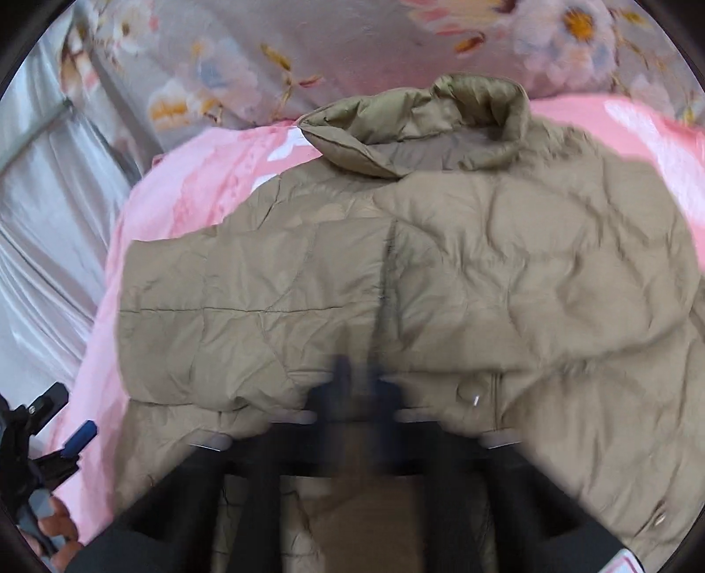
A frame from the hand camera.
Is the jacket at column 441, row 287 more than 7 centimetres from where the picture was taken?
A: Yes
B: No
A
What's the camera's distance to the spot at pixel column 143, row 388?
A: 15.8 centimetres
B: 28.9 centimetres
A
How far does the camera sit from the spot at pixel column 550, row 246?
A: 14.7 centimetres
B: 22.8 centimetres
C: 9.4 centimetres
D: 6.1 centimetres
A
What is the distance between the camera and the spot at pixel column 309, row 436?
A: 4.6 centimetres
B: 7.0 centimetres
B
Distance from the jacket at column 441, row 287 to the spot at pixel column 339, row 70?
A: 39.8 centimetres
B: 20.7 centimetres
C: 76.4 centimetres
A
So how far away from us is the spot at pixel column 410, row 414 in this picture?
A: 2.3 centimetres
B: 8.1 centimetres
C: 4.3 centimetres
B
